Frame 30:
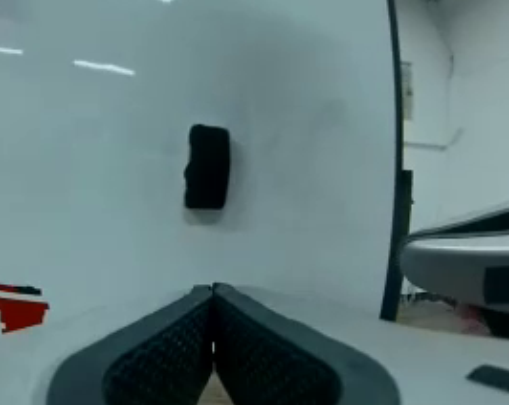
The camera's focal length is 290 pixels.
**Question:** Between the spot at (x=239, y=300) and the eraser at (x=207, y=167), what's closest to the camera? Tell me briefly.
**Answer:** Going with the spot at (x=239, y=300).

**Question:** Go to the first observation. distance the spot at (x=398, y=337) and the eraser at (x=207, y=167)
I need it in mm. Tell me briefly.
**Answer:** Estimated: 321 mm.

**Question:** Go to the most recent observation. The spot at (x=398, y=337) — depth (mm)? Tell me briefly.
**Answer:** Its depth is about 75 mm.

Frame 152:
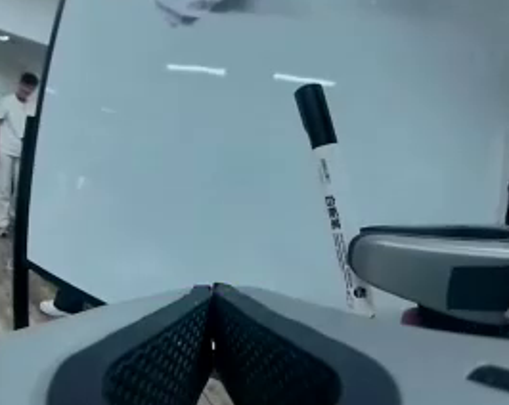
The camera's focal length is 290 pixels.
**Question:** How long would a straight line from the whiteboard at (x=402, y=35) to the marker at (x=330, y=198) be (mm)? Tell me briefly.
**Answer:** Looks like 286 mm.

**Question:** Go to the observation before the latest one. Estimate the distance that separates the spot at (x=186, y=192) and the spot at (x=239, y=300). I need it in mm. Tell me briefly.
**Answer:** Around 285 mm, point to point.

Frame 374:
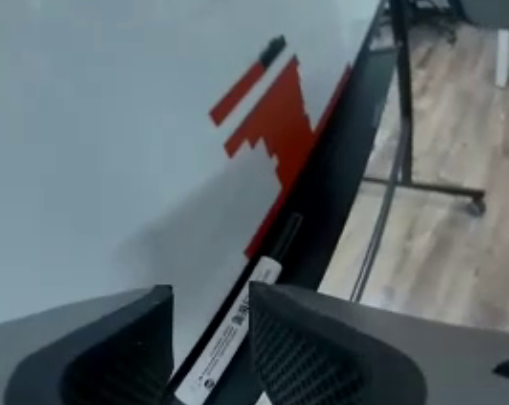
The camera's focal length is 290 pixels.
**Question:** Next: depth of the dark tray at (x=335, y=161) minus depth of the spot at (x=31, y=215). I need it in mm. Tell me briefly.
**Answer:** Roughly 176 mm farther from the camera.

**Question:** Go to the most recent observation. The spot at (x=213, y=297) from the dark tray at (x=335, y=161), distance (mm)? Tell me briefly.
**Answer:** approx 157 mm

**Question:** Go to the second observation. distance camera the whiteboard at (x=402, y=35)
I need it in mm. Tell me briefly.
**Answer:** Looks like 307 mm.

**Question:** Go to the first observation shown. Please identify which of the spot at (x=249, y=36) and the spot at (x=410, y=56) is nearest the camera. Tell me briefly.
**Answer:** The nearer one is the spot at (x=249, y=36).

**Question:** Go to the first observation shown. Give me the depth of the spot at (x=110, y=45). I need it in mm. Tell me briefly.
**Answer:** Around 324 mm.

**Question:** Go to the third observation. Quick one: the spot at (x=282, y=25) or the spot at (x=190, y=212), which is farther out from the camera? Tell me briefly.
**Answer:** I think the spot at (x=282, y=25).

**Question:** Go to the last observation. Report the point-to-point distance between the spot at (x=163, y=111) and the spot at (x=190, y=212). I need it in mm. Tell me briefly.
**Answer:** It's about 57 mm.

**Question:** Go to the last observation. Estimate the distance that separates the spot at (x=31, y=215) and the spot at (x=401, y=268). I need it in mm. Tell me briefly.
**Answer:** Roughly 1261 mm in a straight line.

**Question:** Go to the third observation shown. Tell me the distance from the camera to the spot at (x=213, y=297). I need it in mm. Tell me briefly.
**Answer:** It's about 188 mm away.

